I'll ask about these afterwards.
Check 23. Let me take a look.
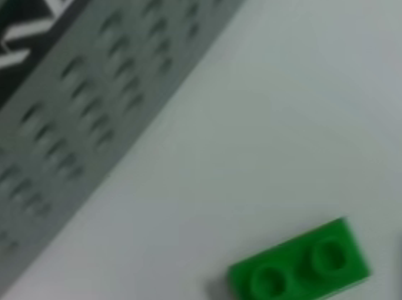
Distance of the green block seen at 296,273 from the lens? 8.3 inches
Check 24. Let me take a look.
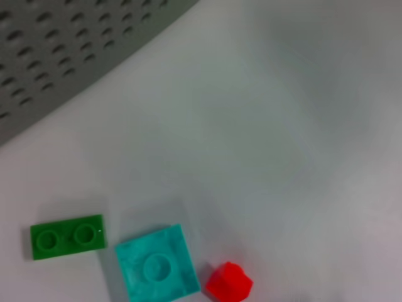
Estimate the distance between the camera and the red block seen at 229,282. 6.9 inches
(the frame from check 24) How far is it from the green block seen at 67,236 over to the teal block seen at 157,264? 1.7 inches
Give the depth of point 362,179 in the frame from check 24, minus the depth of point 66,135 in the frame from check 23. 1.6 inches
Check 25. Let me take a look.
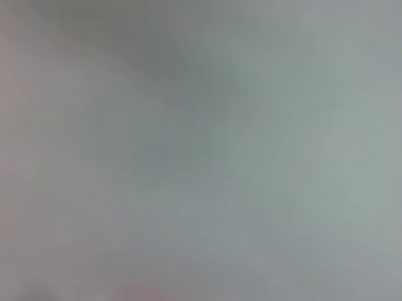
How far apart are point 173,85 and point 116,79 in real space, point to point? 1.0 inches
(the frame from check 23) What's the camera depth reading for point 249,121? 8.9 inches
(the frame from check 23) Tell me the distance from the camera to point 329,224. 8.3 inches
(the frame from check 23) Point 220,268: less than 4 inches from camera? No
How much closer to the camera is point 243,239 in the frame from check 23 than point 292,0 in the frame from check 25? 2.8 inches
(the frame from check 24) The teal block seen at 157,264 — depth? 6.9 inches
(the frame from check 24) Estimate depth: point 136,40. 6.9 inches
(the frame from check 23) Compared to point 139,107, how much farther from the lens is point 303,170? 1.2 inches
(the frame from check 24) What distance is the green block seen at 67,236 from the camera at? 6.8 inches
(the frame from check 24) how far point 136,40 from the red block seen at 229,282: 4.7 inches
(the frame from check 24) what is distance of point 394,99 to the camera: 8.5 inches
